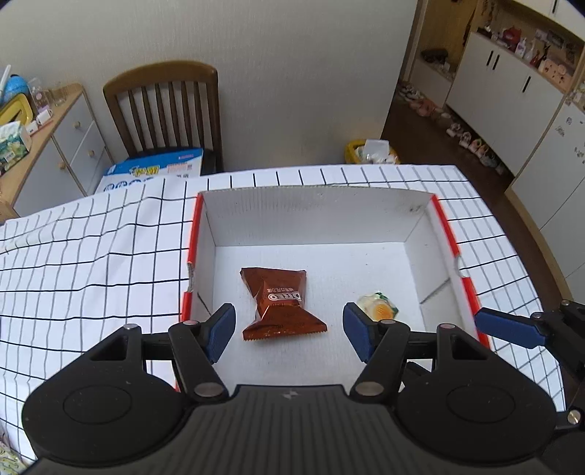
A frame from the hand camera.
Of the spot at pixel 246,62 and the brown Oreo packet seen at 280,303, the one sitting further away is the spot at pixel 246,62.
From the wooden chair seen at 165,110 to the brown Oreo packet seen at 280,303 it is 93.6 centimetres.
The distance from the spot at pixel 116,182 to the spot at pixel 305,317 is 87.7 centimetres.
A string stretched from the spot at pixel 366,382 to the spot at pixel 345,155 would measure 132.5 centimetres.
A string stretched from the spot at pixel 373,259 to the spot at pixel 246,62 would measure 84.8 centimetres.
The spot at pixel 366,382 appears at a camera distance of 6.0 centimetres.
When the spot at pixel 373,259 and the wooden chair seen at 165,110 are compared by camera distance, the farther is the wooden chair seen at 165,110.
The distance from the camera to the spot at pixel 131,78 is 69.7 centimetres.
